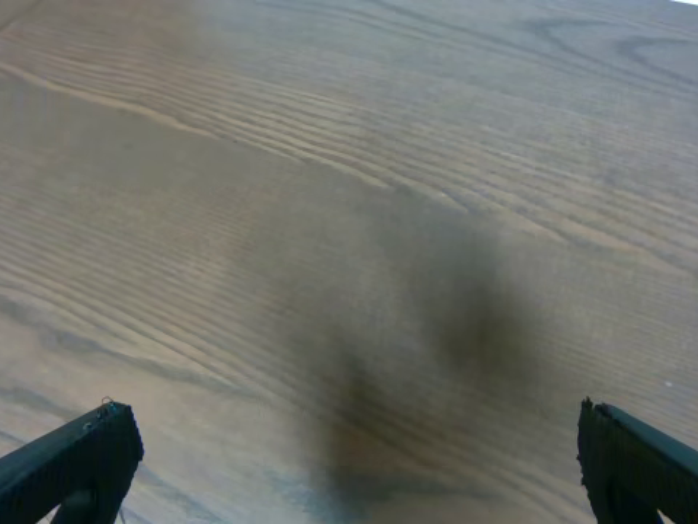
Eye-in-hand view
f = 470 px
Tell me which of pixel x=644, y=239 and pixel x=499, y=69 is more distant from the lens.
Pixel x=499, y=69

Kindly provide the distance between pixel x=647, y=414 and pixel x=499, y=69.
Approx. 320 mm

Where along the depth axis is pixel x=214, y=57, counting from the camera?
Approx. 461 mm

Does pixel x=348, y=450 lie beyond 200 mm of the camera?
Yes

what is distance of pixel x=255, y=371 to the camera
Approx. 299 mm

What's the distance from my viewpoint to pixel x=89, y=351?
Approx. 307 mm

How much distance lies between pixel x=348, y=450 and pixel x=255, y=371, point to point?
Approx. 75 mm

Find the distance between pixel x=647, y=414 and the camera.
Approx. 278 mm

